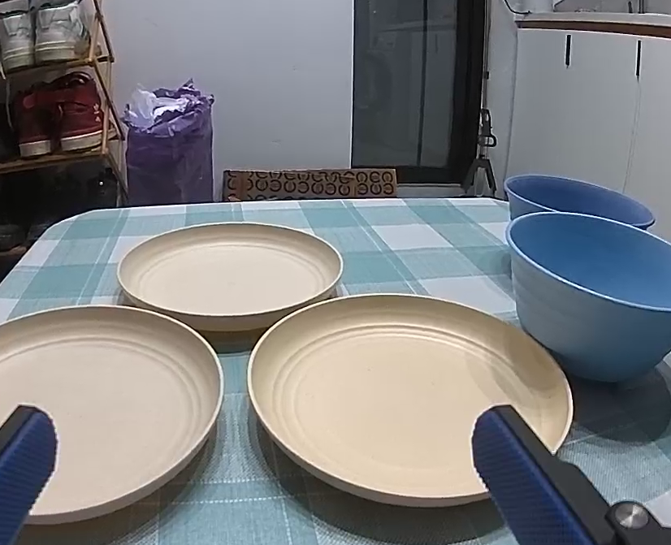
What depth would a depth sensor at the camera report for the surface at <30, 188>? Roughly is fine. 114 centimeters.
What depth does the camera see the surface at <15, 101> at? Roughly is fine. 90 centimeters.
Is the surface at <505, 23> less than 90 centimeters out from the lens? No.
